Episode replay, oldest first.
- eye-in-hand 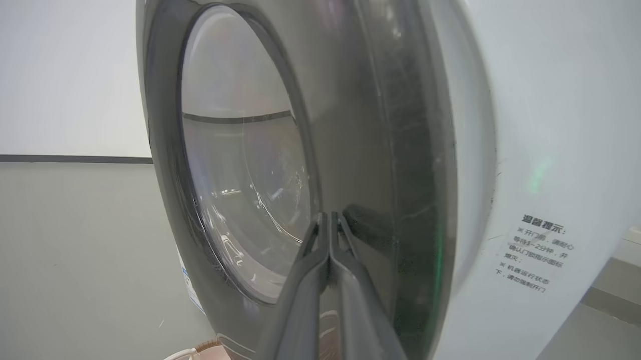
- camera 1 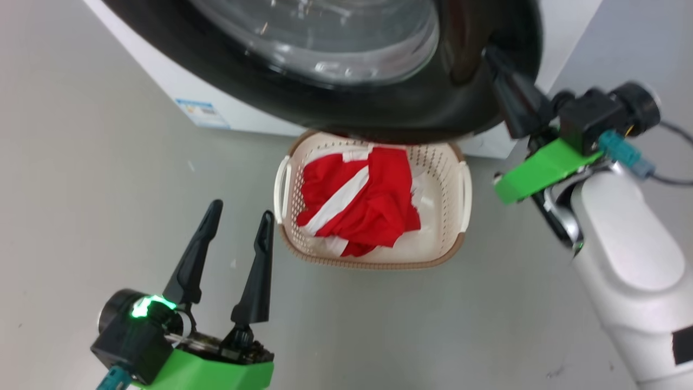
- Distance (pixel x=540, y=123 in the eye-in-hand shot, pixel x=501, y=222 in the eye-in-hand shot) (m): 0.06
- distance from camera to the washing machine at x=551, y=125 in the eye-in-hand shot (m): 0.12
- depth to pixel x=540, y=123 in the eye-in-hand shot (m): 0.13
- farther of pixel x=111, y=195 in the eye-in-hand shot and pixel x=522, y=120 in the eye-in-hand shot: pixel x=111, y=195 in the eye-in-hand shot
